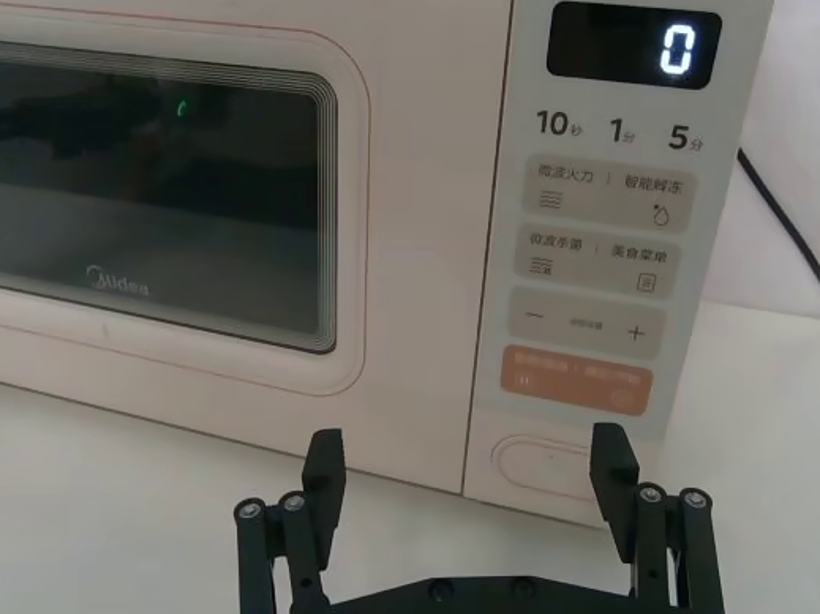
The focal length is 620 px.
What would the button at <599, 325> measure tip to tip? End to end, the button at <599, 325> spans about 6cm.
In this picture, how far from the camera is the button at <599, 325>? The camera is separated from the button at <599, 325> by 23cm.
